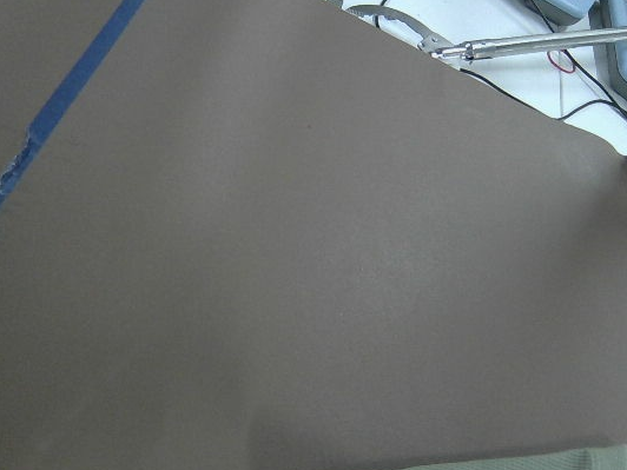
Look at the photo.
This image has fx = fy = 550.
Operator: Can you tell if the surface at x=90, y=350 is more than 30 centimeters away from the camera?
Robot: No.
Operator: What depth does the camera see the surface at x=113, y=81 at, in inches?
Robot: 11.1
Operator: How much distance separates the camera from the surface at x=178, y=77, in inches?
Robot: 11.9
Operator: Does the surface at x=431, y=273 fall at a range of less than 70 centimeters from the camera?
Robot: Yes.
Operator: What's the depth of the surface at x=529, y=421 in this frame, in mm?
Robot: 286
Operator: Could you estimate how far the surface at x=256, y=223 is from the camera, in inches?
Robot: 10.9
